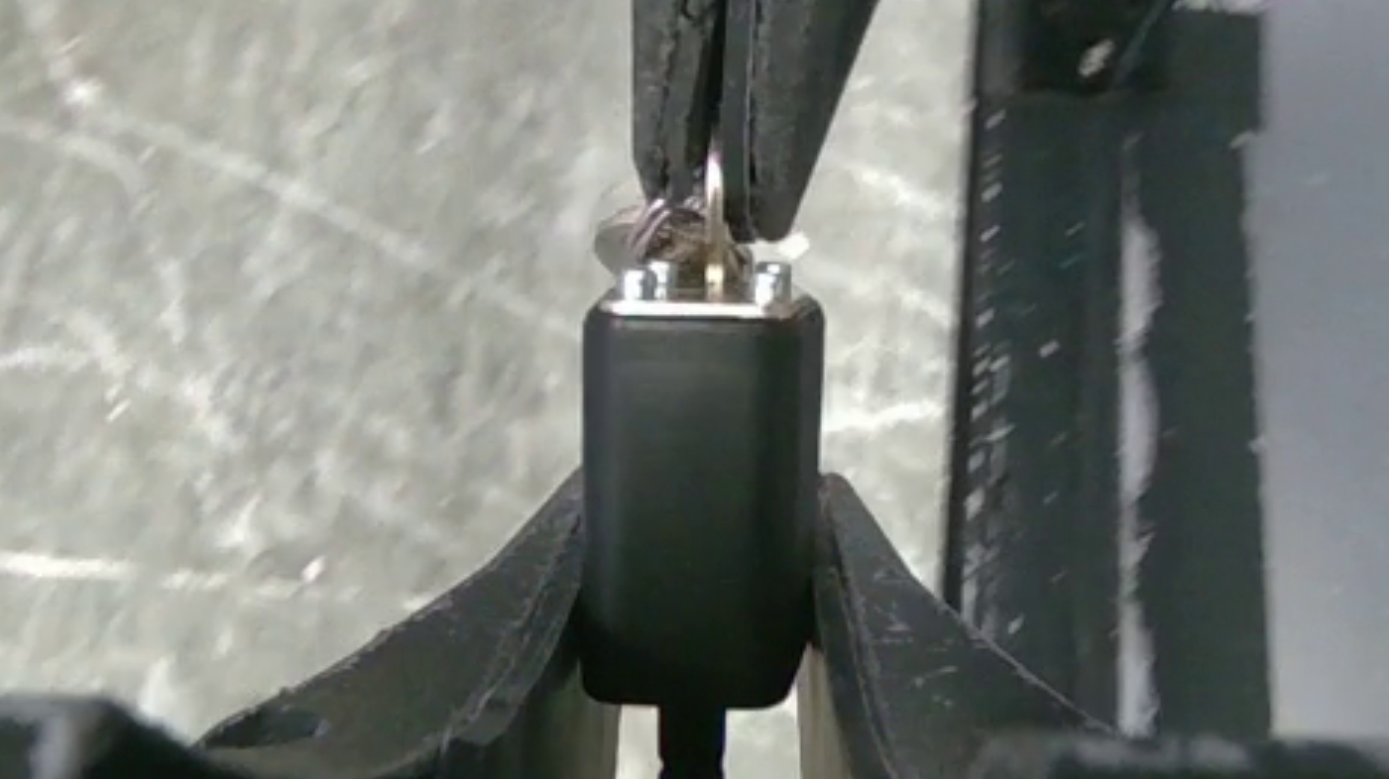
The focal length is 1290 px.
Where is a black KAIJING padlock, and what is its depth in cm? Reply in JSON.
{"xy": [703, 364], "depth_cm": 9.9}
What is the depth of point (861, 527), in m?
0.119
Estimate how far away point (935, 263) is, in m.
0.566
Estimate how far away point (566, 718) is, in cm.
10.2
